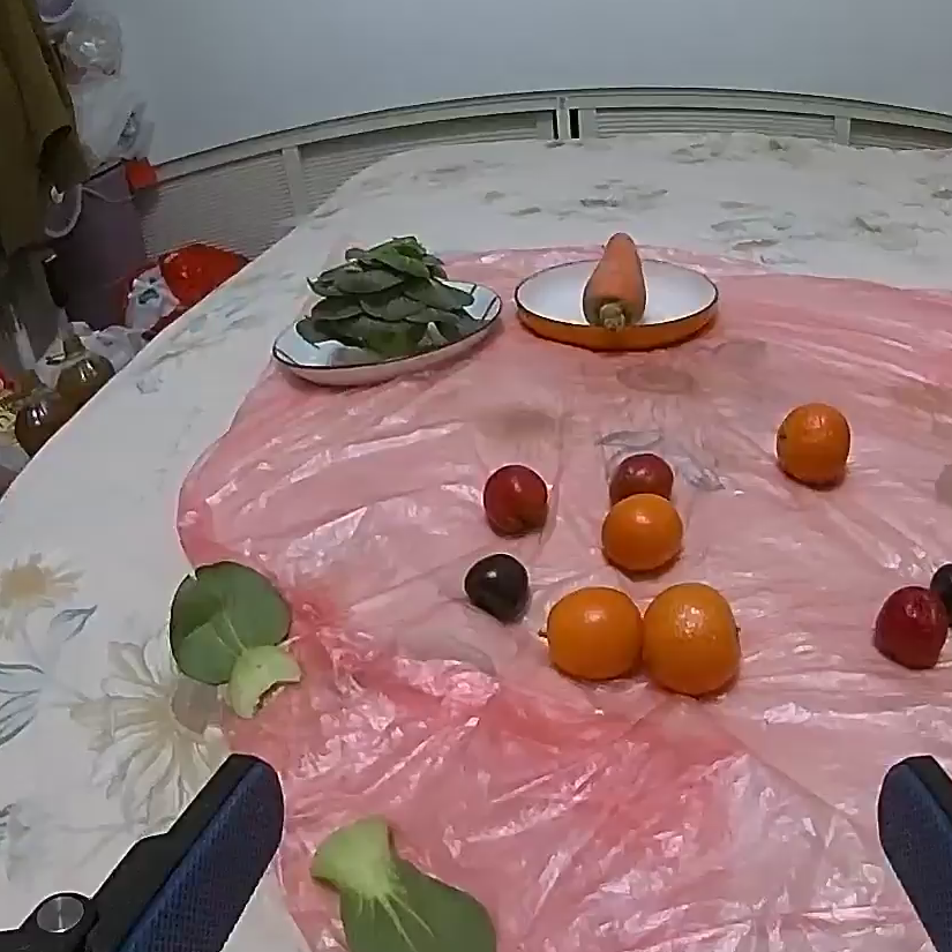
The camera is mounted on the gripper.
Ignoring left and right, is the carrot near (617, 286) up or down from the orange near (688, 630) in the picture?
up
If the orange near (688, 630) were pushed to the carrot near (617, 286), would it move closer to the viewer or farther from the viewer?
farther
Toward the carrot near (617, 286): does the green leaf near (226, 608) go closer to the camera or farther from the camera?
farther
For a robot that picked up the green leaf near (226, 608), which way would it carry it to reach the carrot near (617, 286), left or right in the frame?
right
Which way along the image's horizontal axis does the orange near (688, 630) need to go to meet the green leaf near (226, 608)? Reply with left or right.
left
